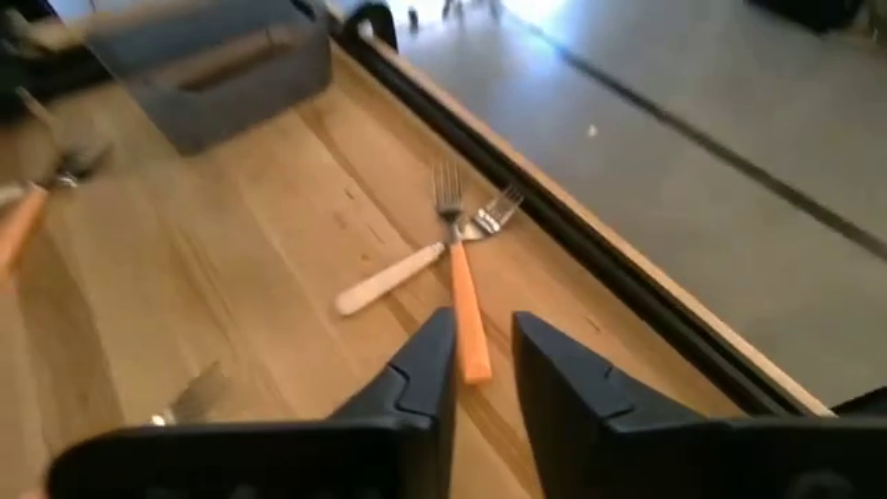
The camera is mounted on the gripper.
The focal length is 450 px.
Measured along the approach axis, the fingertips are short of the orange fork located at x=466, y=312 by 184 millimeters.
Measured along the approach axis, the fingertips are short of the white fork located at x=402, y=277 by 218 millimeters.
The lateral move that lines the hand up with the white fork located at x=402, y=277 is 48 millimeters left.
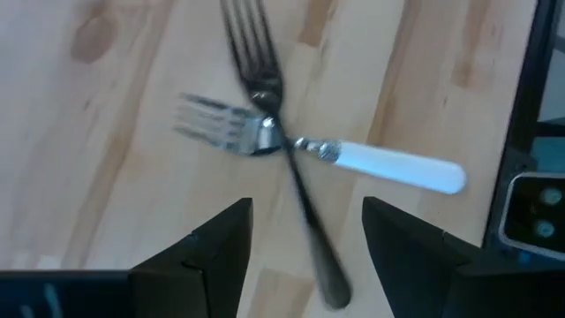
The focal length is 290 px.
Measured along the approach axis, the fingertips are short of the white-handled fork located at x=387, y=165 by 64 millimeters.
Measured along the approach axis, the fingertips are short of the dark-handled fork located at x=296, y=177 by 52 millimeters.
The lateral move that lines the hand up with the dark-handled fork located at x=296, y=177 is 4 millimeters left.
